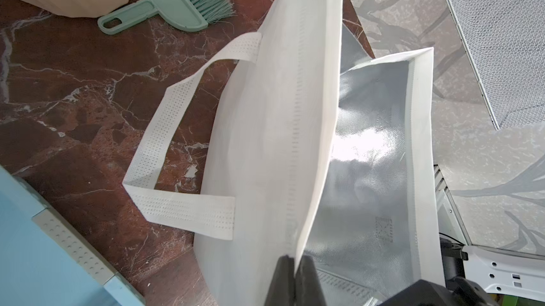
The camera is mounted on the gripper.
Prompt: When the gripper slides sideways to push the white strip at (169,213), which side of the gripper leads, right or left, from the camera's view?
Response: left

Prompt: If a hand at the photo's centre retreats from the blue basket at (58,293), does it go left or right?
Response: right

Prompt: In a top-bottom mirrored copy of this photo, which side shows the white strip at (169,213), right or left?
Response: left

